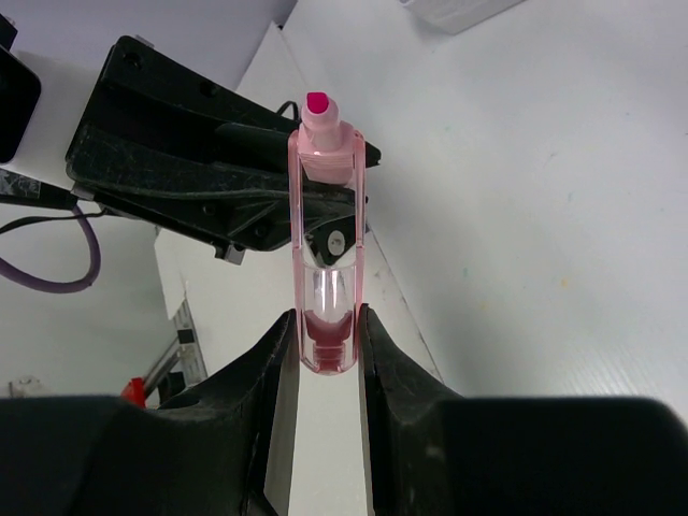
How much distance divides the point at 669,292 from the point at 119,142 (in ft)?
1.067

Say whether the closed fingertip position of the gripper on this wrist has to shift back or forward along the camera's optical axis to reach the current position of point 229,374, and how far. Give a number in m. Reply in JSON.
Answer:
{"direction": "back", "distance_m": 0.062}

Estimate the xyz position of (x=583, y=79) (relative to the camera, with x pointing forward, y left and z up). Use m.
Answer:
(0.306, -0.173, 0.133)

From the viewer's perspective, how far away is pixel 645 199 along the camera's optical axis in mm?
278

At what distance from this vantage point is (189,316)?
2.639 ft

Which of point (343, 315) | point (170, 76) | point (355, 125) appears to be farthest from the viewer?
point (355, 125)

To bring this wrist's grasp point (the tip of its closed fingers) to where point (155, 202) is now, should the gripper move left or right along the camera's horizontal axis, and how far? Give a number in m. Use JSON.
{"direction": "left", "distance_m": 0.080}

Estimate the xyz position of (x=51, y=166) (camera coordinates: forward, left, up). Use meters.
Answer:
(0.187, 0.132, 0.042)

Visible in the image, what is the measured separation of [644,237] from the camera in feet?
0.915

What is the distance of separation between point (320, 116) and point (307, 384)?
0.075 meters

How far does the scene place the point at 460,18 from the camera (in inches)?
14.10

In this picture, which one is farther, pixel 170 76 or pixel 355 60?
pixel 355 60

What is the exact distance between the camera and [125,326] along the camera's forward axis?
41.44 inches

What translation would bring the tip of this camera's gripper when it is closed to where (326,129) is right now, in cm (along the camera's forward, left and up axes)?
(-2.6, 0.1, 5.7)

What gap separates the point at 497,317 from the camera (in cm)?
35.5

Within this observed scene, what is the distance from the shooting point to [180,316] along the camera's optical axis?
0.832 metres

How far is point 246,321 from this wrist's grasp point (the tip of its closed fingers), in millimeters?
530

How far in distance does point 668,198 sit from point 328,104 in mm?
260

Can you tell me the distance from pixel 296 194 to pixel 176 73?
0.107 m

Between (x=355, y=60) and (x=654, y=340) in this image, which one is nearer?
(x=654, y=340)

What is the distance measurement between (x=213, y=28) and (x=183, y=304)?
1.601 ft

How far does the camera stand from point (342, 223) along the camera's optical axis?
144 mm

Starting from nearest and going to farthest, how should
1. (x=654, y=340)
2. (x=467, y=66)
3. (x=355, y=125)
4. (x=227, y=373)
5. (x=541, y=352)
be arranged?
1. (x=227, y=373)
2. (x=654, y=340)
3. (x=541, y=352)
4. (x=467, y=66)
5. (x=355, y=125)

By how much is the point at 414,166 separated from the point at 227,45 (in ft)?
1.309

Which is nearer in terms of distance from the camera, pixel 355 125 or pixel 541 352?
pixel 541 352

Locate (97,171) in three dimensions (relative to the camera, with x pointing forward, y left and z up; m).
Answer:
(0.176, 0.104, 0.038)

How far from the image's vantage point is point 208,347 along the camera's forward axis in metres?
0.748
